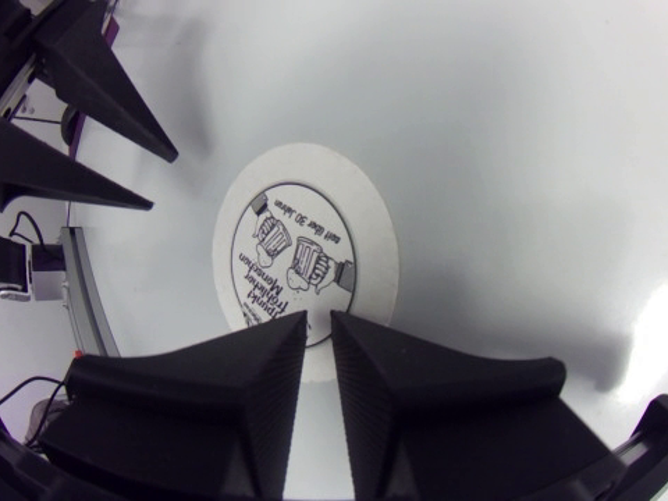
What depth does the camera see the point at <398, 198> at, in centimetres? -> Approximately 10.4 cm
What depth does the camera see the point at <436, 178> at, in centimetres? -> Approximately 9.7 cm
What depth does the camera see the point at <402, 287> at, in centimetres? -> Approximately 10.5 cm
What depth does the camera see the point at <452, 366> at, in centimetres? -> Approximately 6.4 cm
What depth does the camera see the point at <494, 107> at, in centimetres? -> Approximately 8.3 cm
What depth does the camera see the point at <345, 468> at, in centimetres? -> Approximately 11.9 cm
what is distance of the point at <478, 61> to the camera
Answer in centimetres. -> Approximately 8.4 cm
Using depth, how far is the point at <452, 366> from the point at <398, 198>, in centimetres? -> Approximately 5.9 cm
